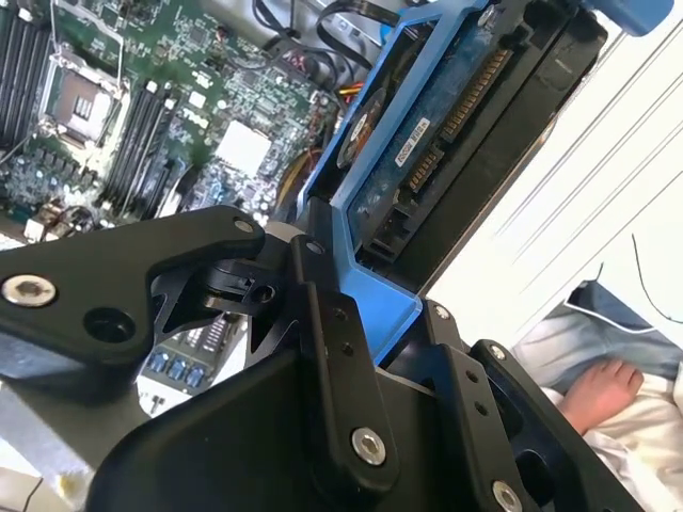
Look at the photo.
If I'm looking through this camera, how far away is the point at (396, 352)?
=> Around 12.5 centimetres.
Need the closer of the point at (431, 354) and the point at (628, 437) to the camera.
=> The point at (431, 354).
What's the z-distance of the point at (492, 76) from the camera?
=> Around 11.1 centimetres.
What's the distance to the point at (220, 342) from the camera position?
=> Around 48.1 centimetres.
Can you tell how far the point at (577, 79) is from the camera?
=> Around 10.7 centimetres.
The point at (662, 201) is how far from the camera?
=> Around 49.4 centimetres.
